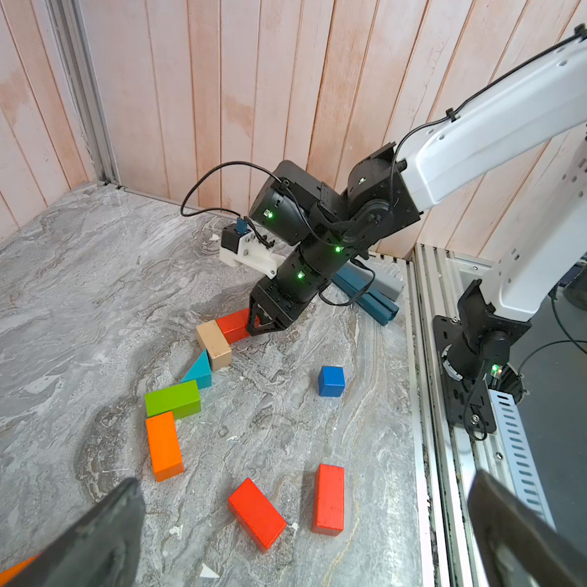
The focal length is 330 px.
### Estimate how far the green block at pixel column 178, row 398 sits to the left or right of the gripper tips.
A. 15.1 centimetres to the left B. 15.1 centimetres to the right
A

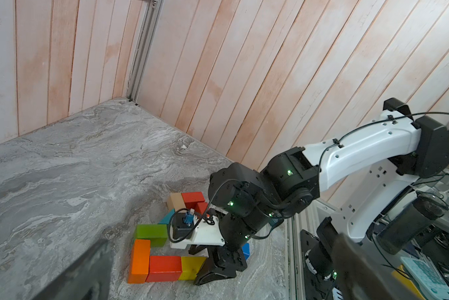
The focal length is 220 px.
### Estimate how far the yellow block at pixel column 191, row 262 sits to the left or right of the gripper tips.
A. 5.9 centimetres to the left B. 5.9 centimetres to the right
A

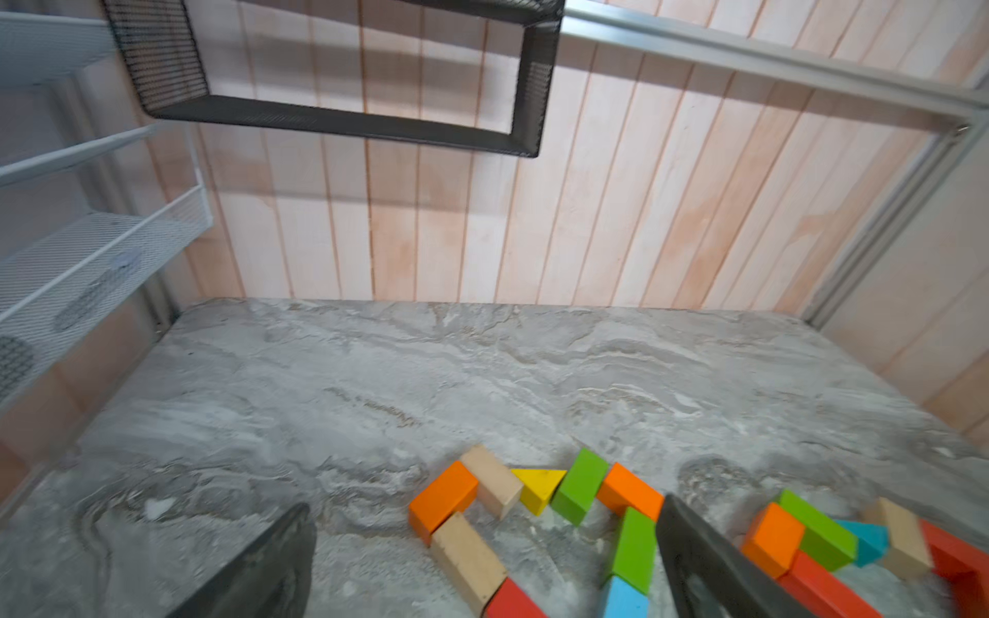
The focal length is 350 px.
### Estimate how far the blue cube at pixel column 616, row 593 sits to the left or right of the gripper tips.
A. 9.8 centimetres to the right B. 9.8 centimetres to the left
A

